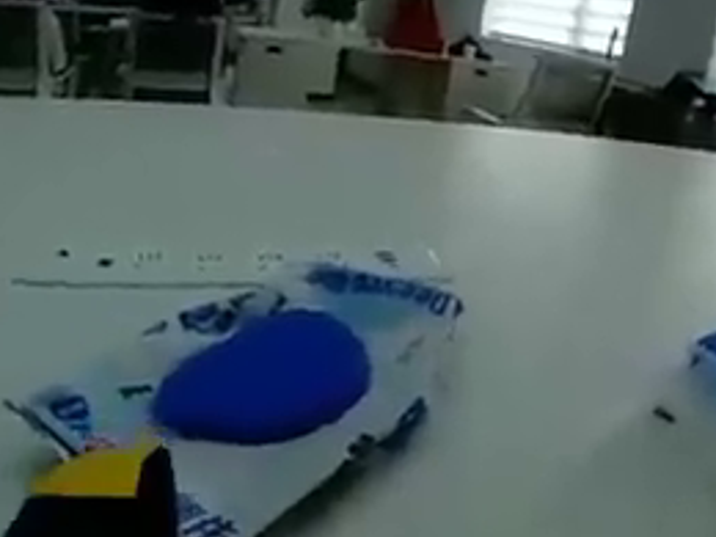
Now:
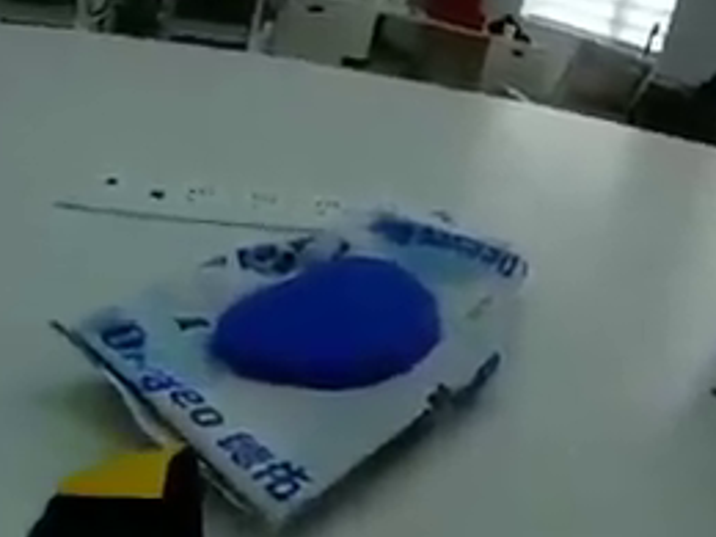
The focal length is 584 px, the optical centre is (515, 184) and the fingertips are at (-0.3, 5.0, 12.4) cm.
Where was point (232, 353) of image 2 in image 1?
[172, 416]
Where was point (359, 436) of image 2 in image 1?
[285, 488]
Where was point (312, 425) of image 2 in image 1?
[242, 480]
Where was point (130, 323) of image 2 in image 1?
[76, 396]
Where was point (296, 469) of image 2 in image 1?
[225, 523]
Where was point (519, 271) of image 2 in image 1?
[451, 308]
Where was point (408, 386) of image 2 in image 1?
[335, 436]
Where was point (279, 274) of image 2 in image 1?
[219, 332]
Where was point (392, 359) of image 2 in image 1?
[324, 408]
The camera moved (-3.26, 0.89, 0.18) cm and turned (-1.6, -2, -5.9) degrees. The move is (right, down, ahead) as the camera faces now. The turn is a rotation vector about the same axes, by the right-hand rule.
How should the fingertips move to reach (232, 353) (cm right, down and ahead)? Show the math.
Same point in image 1: (172, 416)
Lens distortion: too large to triangulate
Estimated depth ~ 19.2 cm
Right of the camera ~ -10.5 cm
Down from the camera ~ 6.3 cm
Offset = (right, down, depth) - fingertips = (-10.5, 6.3, 19.2) - (-0.3, 5.0, 12.4) = (-10.2, 1.3, 6.8) cm
Between the fingers? no
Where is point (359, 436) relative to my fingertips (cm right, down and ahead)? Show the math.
Same point in image 1: (285, 488)
Lens distortion: too large to triangulate
Estimated depth ~ 17.5 cm
Right of the camera ~ -5.1 cm
Down from the camera ~ 8.3 cm
Offset = (right, down, depth) - fingertips = (-5.1, 8.3, 17.5) - (-0.3, 5.0, 12.4) = (-4.8, 3.3, 5.1) cm
Between the fingers? no
